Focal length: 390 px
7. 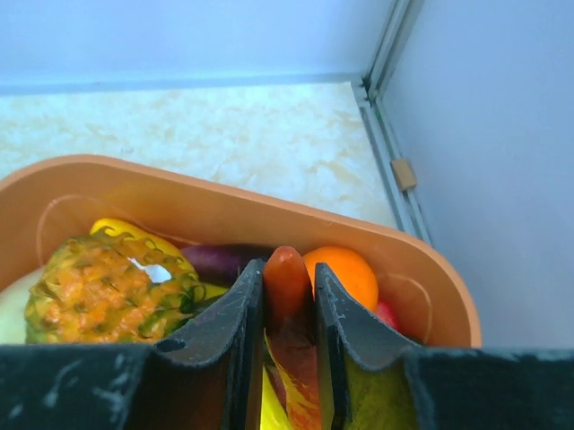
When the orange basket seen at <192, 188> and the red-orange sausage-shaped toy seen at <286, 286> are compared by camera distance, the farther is the orange basket.
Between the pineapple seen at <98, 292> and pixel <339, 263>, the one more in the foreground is the pineapple seen at <98, 292>.
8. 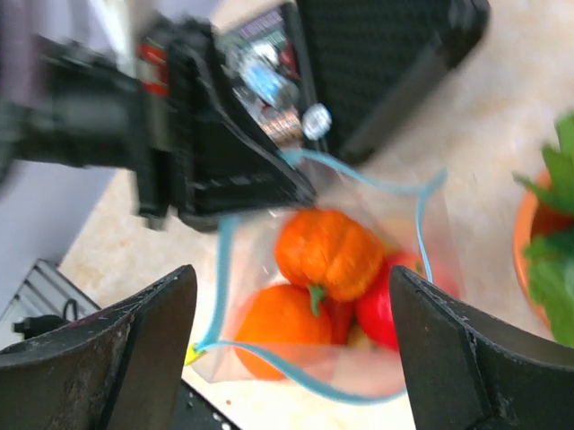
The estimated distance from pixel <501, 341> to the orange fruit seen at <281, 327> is 21.3 cm.
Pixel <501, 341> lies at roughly 7.7 cm from the camera.
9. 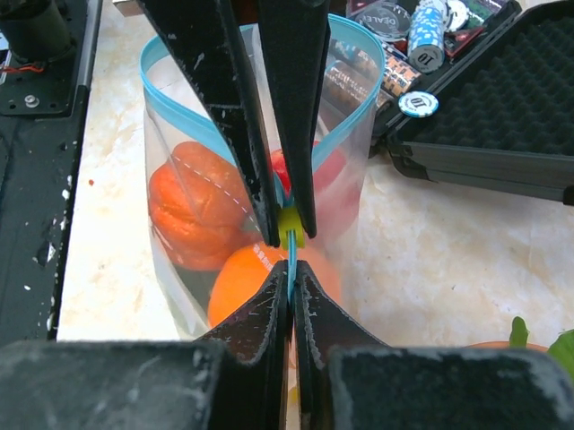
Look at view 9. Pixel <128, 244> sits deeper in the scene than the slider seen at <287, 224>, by 24.8 cm.
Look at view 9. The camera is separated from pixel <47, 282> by 35.0 cm.
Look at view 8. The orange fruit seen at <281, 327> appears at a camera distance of 27.7 cm.
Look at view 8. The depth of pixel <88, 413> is 7.2 cm.
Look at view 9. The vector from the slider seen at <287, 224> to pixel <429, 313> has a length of 28.4 cm.
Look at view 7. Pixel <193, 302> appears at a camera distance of 28.0 cm.
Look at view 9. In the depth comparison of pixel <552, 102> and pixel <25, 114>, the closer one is pixel <552, 102>.
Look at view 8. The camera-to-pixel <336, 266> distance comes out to 25.4 cm.
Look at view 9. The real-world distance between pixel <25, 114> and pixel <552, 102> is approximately 53.0 cm.
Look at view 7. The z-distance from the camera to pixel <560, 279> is 33.3 cm.
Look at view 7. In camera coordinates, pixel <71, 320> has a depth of 23.7 cm.
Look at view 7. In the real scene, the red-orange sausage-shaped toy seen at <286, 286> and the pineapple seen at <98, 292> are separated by 16.9 cm, point to point.
